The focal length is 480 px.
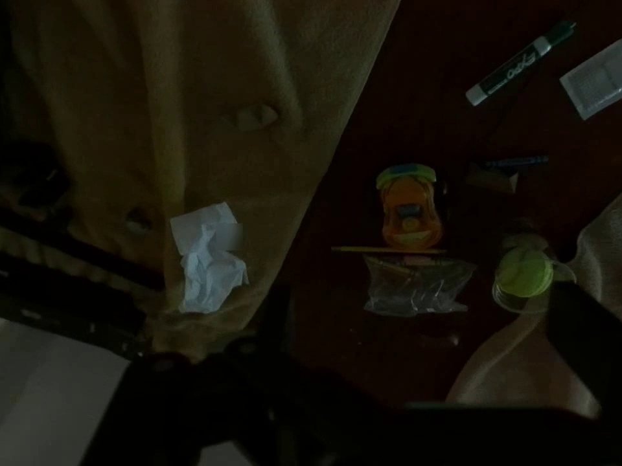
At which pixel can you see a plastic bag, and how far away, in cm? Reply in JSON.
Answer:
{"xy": [418, 292], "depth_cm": 68.9}

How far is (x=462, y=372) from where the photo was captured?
835 millimetres

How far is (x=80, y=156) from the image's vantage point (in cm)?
62.7

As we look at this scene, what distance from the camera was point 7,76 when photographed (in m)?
0.58

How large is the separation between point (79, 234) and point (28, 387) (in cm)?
76.4

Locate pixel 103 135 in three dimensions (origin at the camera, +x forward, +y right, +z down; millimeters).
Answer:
(608, -258, -122)

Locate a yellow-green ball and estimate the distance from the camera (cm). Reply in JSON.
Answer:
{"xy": [525, 274], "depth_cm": 55.9}

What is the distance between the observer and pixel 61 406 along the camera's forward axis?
1.26 meters

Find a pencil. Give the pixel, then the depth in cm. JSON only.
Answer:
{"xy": [363, 249], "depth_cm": 69.5}

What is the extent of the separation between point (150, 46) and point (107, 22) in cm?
5.2

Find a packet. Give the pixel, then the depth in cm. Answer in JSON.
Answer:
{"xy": [610, 74], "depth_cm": 48.9}

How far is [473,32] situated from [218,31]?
0.27m

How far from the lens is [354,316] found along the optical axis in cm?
80.3

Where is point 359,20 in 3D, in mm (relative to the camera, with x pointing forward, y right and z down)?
(489, 50, -219)

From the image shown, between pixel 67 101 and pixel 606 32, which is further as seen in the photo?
pixel 67 101

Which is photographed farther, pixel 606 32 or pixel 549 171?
pixel 549 171

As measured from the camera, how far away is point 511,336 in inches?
29.32

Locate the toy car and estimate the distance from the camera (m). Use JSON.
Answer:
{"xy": [410, 210], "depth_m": 0.578}

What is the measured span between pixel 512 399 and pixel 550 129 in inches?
21.49

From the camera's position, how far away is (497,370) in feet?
2.66

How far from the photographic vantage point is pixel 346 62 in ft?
1.70

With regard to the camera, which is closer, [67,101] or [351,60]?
[351,60]
